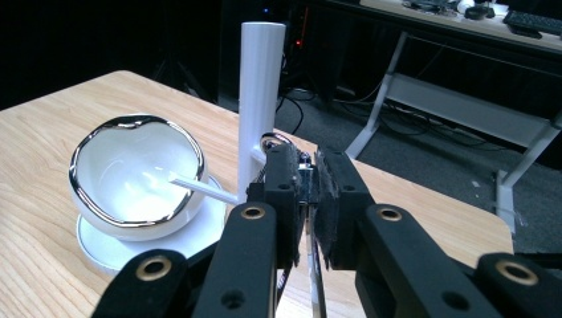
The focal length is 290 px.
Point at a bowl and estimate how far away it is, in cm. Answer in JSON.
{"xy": [139, 149], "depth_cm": 33.1}
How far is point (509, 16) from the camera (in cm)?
100.8
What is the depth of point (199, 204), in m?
0.311
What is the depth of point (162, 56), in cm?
138.9
